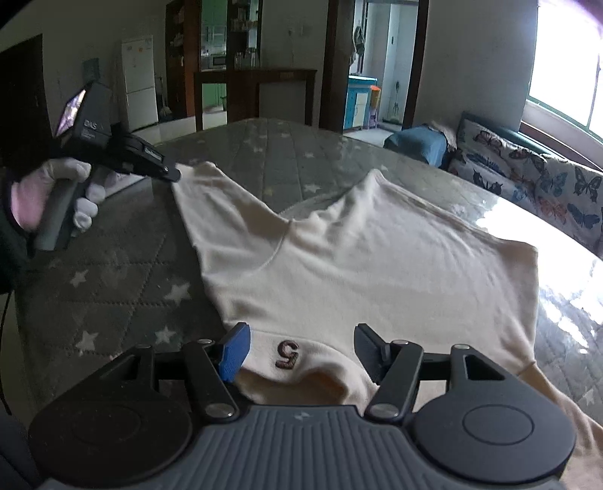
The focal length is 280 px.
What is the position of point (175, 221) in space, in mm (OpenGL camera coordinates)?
(-149, 49, -309)

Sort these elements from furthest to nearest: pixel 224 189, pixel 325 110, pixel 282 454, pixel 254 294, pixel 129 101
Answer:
pixel 129 101
pixel 325 110
pixel 224 189
pixel 254 294
pixel 282 454

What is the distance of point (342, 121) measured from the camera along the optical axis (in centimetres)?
245.3

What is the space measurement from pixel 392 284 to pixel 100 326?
0.263 metres

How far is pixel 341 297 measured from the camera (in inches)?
8.98

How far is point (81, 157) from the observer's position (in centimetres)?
21.3

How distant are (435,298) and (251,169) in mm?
335

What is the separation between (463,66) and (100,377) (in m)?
2.175

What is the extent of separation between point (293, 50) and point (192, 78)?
226.7 centimetres

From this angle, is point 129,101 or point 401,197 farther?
point 129,101

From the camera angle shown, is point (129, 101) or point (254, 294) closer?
point (254, 294)

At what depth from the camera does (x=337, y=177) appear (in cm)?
42.0

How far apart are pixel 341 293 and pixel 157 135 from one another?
3682 millimetres

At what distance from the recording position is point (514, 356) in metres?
0.180

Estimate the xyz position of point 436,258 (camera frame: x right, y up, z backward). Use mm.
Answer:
(146, 4, -281)

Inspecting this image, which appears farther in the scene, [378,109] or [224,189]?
[378,109]

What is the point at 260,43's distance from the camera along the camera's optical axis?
7.234 ft

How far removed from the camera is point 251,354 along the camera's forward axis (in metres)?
0.170

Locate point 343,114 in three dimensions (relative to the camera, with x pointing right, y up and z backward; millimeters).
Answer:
(408, 1418, -2405)

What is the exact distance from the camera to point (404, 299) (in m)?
0.235

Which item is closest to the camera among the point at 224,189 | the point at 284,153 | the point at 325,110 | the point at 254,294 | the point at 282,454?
the point at 282,454

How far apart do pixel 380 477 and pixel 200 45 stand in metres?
4.897

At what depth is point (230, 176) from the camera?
0.405m
